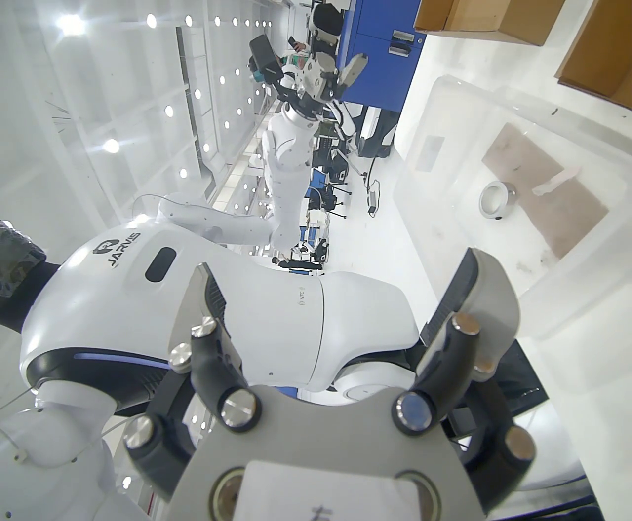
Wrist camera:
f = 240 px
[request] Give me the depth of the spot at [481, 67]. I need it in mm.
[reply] 365 millimeters
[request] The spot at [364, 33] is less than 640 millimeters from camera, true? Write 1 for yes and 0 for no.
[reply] 0
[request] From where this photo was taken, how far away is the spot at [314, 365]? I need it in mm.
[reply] 400 millimeters
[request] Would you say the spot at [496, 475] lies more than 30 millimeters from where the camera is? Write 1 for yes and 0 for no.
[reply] 1
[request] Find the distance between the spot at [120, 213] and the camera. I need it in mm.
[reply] 3427 millimeters
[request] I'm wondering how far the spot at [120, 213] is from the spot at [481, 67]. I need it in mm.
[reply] 4569 millimeters
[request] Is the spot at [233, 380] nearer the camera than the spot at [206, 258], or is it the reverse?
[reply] the spot at [233, 380]
